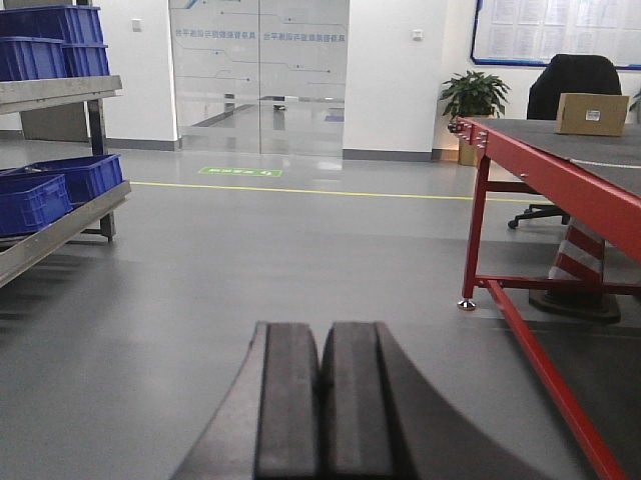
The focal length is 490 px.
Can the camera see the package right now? Yes
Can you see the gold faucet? No
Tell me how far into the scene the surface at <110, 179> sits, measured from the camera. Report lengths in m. About 2.42 m
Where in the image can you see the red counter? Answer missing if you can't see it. <562, 175>
